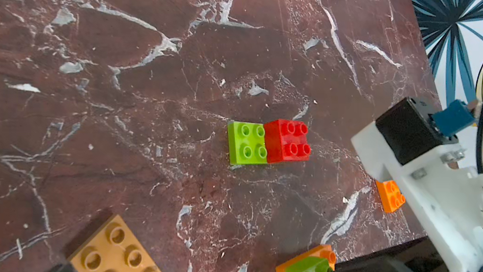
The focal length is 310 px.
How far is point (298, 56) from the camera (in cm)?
34.3
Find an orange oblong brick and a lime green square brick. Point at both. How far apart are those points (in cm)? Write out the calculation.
Orange oblong brick: pixel (393, 201), depth ≈ 36.9 cm
Lime green square brick: pixel (244, 133), depth ≈ 25.0 cm
Difference across the image ≈ 20.3 cm
Depth difference = 36.9 - 25.0 = 11.9 cm
Total distance = sqrt(difference across the image^2 + depth difference^2) = sqrt(20.3^2 + 11.9^2) = 23.5 cm
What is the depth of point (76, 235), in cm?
17.5
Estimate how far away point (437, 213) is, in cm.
17.3
